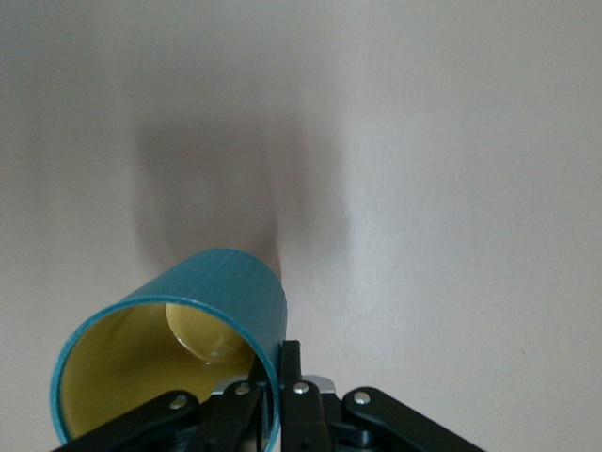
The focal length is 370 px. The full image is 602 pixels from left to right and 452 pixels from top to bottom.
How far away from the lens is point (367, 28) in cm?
21.9

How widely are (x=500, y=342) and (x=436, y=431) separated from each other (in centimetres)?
18.4

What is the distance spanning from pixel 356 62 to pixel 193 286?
0.554 ft

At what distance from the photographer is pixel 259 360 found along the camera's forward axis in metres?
0.14

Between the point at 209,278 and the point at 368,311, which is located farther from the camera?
the point at 368,311

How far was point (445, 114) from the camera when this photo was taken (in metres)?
0.23

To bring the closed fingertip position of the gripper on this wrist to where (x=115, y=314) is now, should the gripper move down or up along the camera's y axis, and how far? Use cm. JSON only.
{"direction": "up", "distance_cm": 2.4}

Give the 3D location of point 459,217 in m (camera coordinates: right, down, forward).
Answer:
(0.101, -0.006, 0.235)

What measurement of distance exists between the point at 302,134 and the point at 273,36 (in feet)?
0.20

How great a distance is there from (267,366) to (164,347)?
85 millimetres

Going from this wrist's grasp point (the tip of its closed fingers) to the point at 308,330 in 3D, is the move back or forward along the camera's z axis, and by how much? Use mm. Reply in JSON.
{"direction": "forward", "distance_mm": 84}

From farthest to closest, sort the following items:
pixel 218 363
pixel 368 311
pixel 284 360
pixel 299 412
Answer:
pixel 368 311 > pixel 218 363 > pixel 284 360 > pixel 299 412

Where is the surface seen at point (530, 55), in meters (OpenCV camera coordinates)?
(0.138, -0.105, 0.219)

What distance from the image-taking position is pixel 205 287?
131 millimetres

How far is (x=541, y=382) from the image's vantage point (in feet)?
0.82

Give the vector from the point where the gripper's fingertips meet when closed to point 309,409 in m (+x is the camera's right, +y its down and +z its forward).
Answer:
(0.013, -0.007, -0.059)

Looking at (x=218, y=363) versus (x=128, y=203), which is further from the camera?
(x=128, y=203)

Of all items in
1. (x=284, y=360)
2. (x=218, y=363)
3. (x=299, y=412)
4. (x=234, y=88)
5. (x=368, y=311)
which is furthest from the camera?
(x=368, y=311)

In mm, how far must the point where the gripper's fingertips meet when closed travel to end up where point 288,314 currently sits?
83

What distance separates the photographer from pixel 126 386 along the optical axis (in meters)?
0.15

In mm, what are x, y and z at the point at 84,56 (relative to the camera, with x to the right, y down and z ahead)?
(-136, -106, 224)

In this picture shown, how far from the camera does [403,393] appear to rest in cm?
25.3

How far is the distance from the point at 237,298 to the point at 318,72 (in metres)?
0.15

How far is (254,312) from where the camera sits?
0.452ft

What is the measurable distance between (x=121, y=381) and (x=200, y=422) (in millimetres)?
64

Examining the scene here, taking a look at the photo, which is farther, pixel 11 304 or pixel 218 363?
pixel 11 304

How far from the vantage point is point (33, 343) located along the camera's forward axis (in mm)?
253
